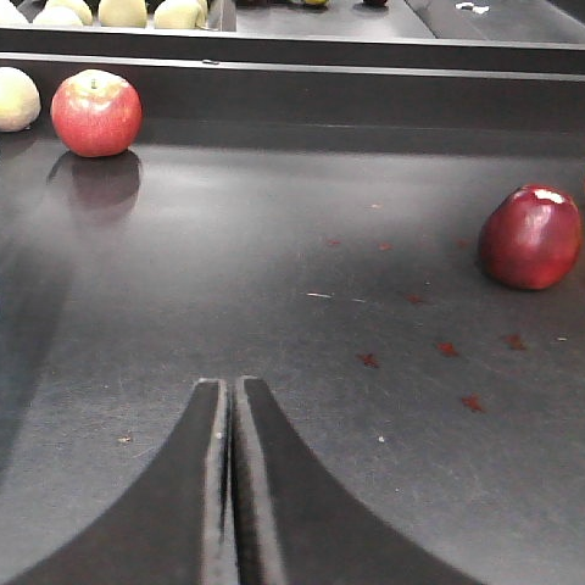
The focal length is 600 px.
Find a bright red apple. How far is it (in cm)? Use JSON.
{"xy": [96, 106], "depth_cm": 65.3}
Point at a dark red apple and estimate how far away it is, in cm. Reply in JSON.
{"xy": [529, 244], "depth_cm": 49.0}
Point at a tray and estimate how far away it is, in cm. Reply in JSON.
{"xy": [269, 237], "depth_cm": 58.4}
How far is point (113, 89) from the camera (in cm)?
66.6
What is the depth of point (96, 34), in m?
0.855
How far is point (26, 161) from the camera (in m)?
0.691
